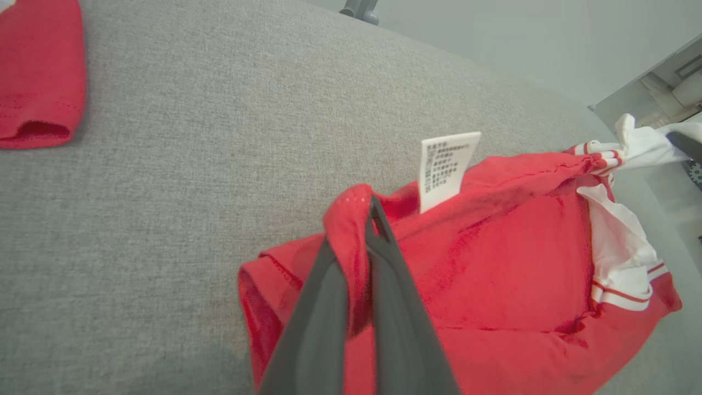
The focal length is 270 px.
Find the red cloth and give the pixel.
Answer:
(351,231)

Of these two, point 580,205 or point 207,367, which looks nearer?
point 207,367

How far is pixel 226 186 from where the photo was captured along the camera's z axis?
0.149 meters

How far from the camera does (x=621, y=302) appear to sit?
22.1 centimetres

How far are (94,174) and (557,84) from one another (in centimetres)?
114.3

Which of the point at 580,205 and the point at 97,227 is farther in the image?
the point at 580,205

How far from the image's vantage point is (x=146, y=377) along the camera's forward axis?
105 mm

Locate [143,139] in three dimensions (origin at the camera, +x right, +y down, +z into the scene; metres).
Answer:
(-0.113, -0.027, 0.143)

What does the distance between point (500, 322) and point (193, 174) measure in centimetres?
22.0

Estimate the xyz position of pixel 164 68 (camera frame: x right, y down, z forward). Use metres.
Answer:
(-0.120, -0.078, 0.169)

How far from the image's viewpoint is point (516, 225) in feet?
0.756

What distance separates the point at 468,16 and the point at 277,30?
0.599 m

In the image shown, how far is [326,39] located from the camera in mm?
256

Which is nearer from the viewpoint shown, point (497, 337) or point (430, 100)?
point (497, 337)

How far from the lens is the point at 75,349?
100mm

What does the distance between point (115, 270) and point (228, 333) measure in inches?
2.25

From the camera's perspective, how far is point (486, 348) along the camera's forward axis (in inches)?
6.21

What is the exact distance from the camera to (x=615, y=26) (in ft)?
2.260
